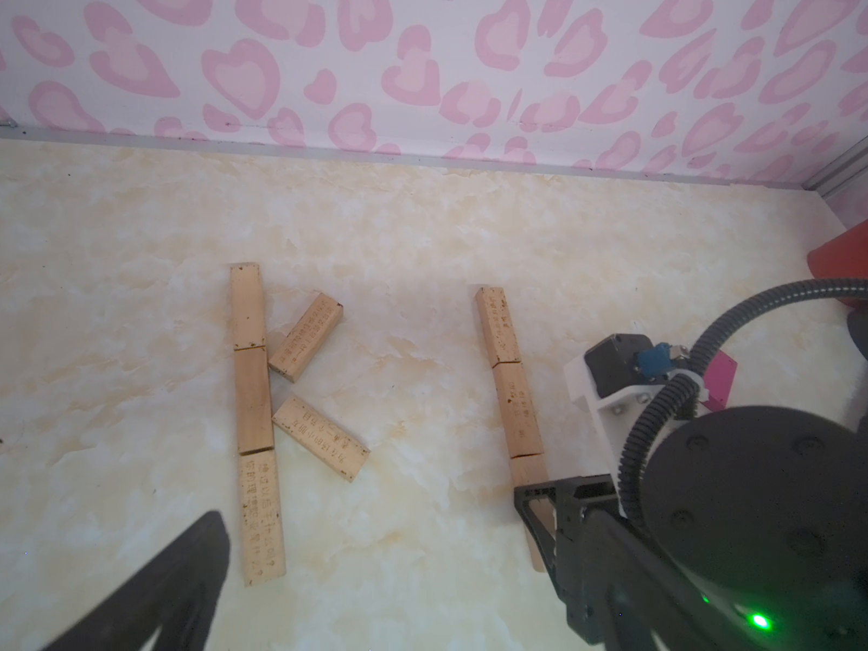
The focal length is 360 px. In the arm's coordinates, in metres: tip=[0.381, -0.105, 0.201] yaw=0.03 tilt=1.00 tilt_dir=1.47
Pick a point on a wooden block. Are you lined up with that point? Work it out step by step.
Wooden block: pixel (249, 310)
Spot straight below the gripper: (350, 539)
Gap right in the image: about -0.098 m
Gap up in the image: about 0.158 m
Image right, in the arm's axes = (cos(yaw), sin(yaw)) = (cos(0.03), sin(0.03)) = (1.000, 0.030)
Image up, in the arm's axes = (-sin(yaw), cos(yaw)) = (-0.030, 1.000)
Move = gap right * image right + gap up * image up = -0.098 * (1.000, 0.030) + 0.158 * (-0.030, 1.000) = (-0.103, 0.155) m
Target = tip + move = (0.381, -0.105) + (-0.103, 0.155) = (0.278, 0.050) m
Distance to move = sqrt((-0.103)^2 + 0.155^2) = 0.186 m
Lined up (within 0.02 m)? 0.186 >= 0.02, so no
